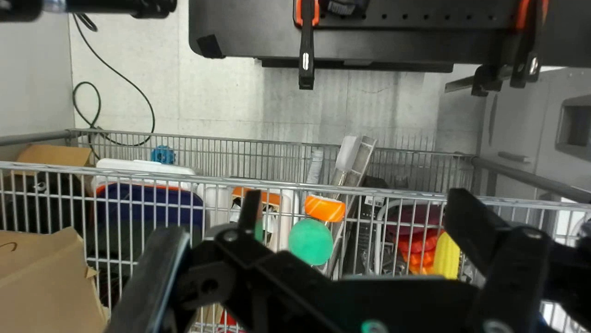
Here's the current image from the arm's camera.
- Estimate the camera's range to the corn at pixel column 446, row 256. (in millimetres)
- 490 millimetres
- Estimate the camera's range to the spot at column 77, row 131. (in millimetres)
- 1282 millimetres
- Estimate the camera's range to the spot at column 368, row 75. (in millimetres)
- 1187 millimetres
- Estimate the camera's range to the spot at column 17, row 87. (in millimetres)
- 1031 millimetres
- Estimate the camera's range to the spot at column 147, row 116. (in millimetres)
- 1268 millimetres
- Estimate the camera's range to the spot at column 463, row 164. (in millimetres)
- 1175 millimetres
